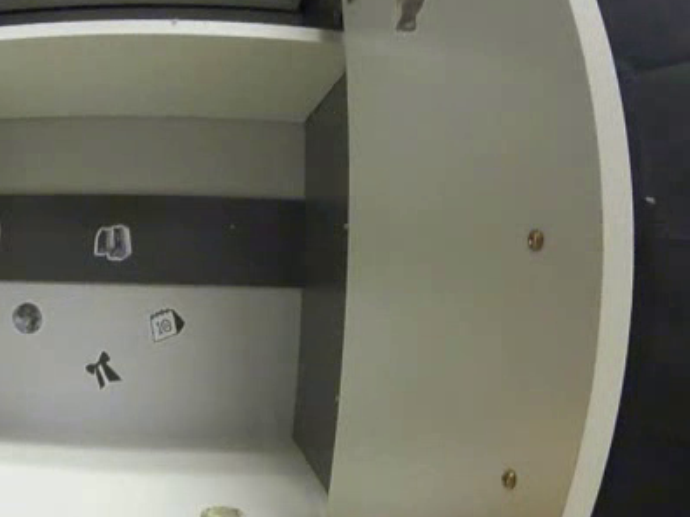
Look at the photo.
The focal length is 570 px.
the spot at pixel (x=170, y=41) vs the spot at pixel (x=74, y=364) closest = the spot at pixel (x=170, y=41)
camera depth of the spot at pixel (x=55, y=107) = 550 millimetres
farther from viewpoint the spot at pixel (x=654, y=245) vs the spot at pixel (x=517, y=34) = the spot at pixel (x=654, y=245)
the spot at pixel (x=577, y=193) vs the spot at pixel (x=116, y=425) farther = the spot at pixel (x=116, y=425)
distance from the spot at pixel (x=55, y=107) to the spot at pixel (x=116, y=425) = 432 millimetres
